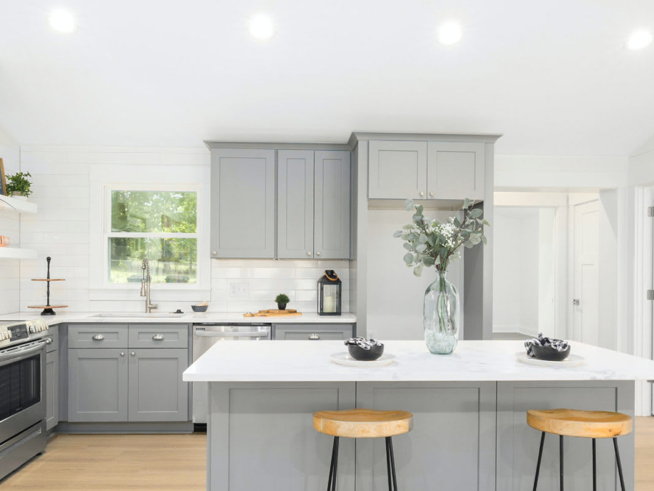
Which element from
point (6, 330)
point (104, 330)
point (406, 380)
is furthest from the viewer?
point (104, 330)

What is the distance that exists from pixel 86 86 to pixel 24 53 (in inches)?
18.8

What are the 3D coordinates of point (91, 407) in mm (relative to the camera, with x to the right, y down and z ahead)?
(-1890, 1307, 4703)

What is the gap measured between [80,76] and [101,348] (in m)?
2.07

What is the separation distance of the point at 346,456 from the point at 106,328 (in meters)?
2.91

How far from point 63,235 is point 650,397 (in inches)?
219

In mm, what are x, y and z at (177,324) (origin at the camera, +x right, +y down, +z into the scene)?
(-1210, 651, 4780)

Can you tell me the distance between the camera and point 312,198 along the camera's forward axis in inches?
205

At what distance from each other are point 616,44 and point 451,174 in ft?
4.84

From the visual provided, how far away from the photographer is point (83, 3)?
382 cm

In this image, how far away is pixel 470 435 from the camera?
2526 millimetres

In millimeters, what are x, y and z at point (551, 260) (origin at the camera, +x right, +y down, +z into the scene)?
(2790, 208, 7370)

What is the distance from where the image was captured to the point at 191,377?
7.01 ft

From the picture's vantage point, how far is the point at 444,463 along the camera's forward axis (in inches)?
99.1

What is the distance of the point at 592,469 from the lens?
2449 millimetres

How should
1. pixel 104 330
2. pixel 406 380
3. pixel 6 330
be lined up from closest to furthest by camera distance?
pixel 406 380 < pixel 6 330 < pixel 104 330

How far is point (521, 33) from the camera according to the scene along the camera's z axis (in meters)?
4.03

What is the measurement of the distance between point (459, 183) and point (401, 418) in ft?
10.2

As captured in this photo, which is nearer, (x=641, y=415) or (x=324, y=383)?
(x=324, y=383)

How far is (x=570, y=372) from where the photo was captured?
228cm

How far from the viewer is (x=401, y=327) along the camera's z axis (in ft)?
17.9

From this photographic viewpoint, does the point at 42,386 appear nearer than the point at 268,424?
No
